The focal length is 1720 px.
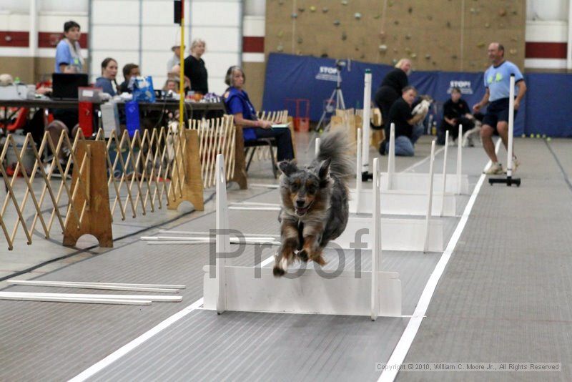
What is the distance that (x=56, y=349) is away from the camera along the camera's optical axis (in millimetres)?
7211

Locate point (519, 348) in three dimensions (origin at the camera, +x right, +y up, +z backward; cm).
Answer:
(99, -66, -726)

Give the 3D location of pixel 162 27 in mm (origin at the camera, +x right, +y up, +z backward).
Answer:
(-3357, 4446, -46750)

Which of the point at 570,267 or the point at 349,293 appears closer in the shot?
the point at 349,293

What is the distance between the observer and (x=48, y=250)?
11.8 metres

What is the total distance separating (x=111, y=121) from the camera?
19125mm

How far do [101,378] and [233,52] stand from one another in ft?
134

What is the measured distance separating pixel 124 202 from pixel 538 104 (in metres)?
28.9

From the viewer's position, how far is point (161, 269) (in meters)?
10.6

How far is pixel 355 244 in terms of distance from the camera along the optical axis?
1191 centimetres

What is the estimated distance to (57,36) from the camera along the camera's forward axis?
155 feet

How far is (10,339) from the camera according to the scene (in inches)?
295

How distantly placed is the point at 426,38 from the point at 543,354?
38989 millimetres

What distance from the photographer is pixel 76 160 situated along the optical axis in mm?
12273

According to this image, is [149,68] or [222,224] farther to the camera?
[149,68]

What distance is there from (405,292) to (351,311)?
1085mm

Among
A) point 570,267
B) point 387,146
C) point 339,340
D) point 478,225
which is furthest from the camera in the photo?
point 387,146

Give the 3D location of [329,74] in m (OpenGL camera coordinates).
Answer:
(1.14, 3.07, -45.34)

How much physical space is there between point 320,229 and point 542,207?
27.7ft

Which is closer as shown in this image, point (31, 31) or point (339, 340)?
point (339, 340)

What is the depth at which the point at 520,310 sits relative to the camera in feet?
28.3

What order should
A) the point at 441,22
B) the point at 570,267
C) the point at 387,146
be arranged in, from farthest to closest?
the point at 441,22, the point at 387,146, the point at 570,267

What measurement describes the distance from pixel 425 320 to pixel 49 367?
2187mm
